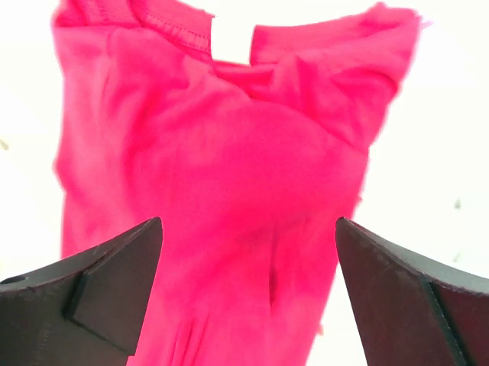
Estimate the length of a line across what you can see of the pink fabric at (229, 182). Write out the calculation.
Real span ≈ 22.3 cm
Opposite edges: (62, 182), (361, 182)
Apparent span = 361 − 62 = 299 px
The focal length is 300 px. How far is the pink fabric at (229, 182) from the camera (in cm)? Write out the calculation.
Distance = focal length × real span ÷ apparent span = 300 × 22.3 ÷ 299 = 22.4 cm
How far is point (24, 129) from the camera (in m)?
0.23
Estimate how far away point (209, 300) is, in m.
0.23
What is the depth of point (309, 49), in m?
0.20
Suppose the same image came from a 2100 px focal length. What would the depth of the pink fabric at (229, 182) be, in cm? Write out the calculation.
Distance = focal length × real span ÷ apparent span = 2100 × 22.3 ÷ 299 = 156.6 cm
